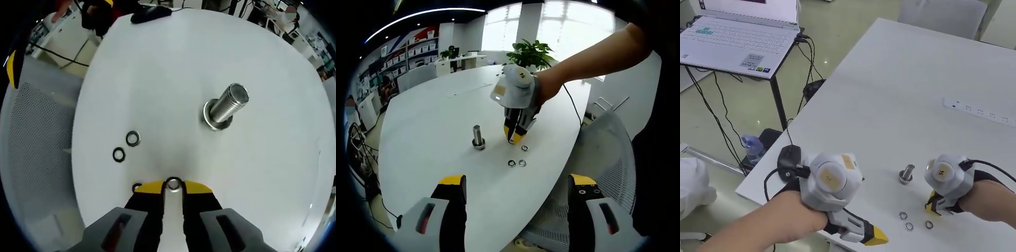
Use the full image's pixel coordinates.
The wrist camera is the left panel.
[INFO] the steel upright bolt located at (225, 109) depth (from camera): 8.8 centimetres
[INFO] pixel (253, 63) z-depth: 15.4 centimetres
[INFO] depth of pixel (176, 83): 14.8 centimetres
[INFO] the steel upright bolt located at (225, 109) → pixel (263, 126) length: 9.7 centimetres
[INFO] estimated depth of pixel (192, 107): 13.8 centimetres
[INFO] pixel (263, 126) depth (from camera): 12.7 centimetres
